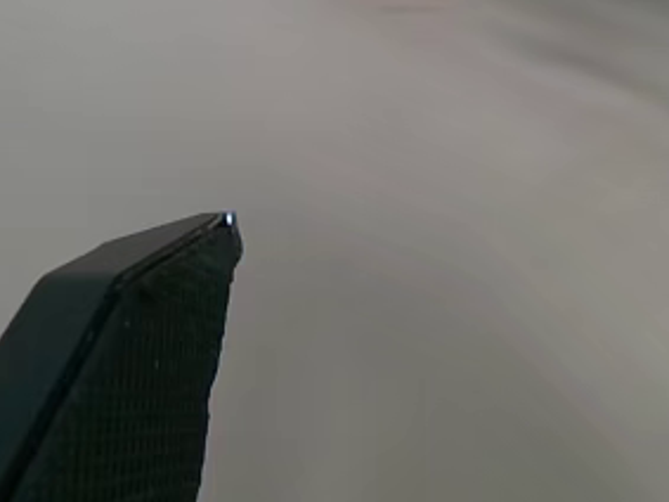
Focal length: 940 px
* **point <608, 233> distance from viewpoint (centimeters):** 20.2
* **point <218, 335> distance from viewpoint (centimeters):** 9.7
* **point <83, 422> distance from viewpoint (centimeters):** 7.0
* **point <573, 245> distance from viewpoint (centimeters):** 19.9
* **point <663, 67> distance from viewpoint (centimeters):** 24.6
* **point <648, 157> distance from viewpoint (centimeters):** 21.9
